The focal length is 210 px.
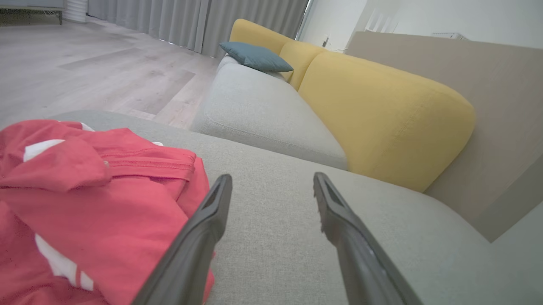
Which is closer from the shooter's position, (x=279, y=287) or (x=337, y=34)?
(x=279, y=287)

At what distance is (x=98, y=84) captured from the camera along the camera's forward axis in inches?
48.78

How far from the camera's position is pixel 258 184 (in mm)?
354

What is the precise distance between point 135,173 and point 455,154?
93.8 centimetres

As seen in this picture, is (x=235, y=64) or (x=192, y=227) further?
(x=235, y=64)

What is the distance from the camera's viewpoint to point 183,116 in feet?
4.270

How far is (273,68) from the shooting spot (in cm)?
167.2

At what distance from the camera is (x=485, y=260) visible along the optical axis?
42.5cm

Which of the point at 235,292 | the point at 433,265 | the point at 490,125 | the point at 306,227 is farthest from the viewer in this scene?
the point at 490,125

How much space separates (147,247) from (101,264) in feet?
0.092

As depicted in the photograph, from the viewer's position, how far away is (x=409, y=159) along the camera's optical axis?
2.285ft

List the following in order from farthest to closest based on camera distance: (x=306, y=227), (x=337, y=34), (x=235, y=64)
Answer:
1. (x=337, y=34)
2. (x=235, y=64)
3. (x=306, y=227)

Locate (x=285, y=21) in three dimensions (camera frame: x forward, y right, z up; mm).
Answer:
(3218, 220, 2205)

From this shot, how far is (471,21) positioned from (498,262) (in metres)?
1.261

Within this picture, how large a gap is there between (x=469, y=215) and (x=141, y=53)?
2.805m

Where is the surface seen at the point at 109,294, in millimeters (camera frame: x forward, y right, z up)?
(122, -100, -82)

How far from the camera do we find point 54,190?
0.125 meters

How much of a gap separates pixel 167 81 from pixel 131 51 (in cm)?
84.5

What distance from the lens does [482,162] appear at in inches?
26.35

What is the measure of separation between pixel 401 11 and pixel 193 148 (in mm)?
2012

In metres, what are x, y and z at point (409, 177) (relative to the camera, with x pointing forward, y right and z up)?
(0.743, 0.500, -0.057)

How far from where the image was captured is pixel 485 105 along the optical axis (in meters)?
0.696
